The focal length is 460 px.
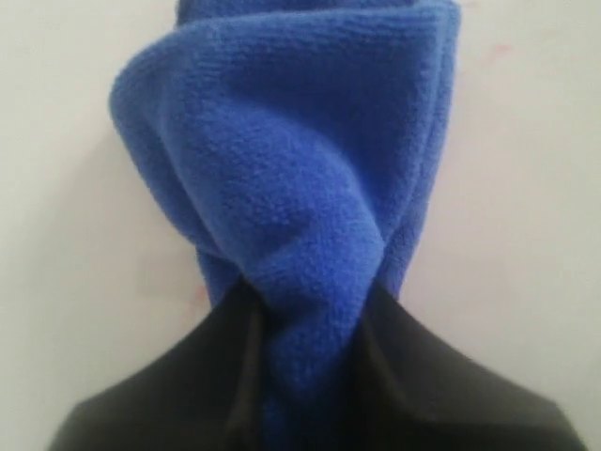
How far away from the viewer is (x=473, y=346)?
0.14 m

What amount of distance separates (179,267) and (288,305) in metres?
0.06

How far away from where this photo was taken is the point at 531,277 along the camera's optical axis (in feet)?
0.45

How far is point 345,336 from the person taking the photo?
91mm

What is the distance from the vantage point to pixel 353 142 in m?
0.10

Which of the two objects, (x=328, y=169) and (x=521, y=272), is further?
(x=521, y=272)

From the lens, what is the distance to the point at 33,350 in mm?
146

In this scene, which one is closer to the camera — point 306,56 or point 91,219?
point 306,56

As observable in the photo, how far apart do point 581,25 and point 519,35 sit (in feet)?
0.06

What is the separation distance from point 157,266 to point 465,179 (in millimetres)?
96

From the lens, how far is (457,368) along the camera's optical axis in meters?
0.07

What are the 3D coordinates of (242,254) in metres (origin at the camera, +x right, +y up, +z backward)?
(-0.012, -0.010, -0.096)

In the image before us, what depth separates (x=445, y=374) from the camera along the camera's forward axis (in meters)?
0.07

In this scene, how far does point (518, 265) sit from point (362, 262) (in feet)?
0.21

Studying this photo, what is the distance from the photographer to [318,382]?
0.09m

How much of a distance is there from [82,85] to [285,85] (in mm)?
83

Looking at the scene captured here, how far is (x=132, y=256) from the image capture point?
14.3 centimetres

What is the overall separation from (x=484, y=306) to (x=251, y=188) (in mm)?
85

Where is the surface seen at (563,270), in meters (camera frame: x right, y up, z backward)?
(0.077, -0.019, -0.135)

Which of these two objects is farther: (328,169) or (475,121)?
(475,121)

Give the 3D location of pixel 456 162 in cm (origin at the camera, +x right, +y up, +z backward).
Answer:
(4.7, 1.3, -13.7)
